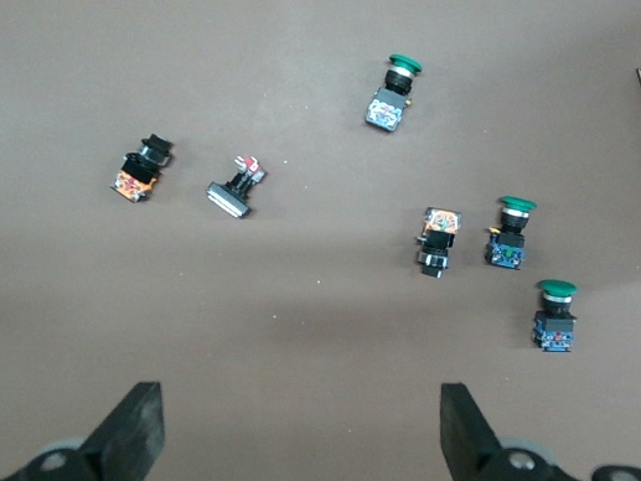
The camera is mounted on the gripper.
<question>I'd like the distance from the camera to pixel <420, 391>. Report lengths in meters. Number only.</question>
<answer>0.586</answer>
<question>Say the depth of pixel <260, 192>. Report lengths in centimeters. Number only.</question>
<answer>55.7</answer>
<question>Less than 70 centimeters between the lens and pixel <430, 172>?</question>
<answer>yes</answer>
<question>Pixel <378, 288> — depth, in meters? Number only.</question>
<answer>0.569</answer>
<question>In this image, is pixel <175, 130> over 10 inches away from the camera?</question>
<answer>yes</answer>
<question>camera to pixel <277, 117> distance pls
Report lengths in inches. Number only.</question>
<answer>21.4</answer>
